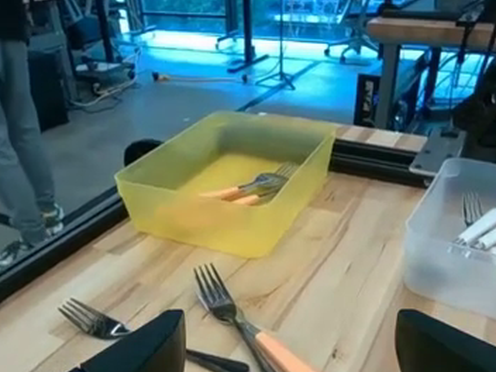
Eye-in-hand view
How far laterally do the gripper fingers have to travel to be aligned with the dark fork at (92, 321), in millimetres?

148 left

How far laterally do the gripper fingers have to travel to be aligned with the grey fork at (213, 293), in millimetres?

43 left

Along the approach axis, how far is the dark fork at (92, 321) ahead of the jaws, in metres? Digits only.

0.257

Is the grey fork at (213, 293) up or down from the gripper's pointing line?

down

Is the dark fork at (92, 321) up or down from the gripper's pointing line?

down

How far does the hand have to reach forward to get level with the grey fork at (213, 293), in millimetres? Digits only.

284

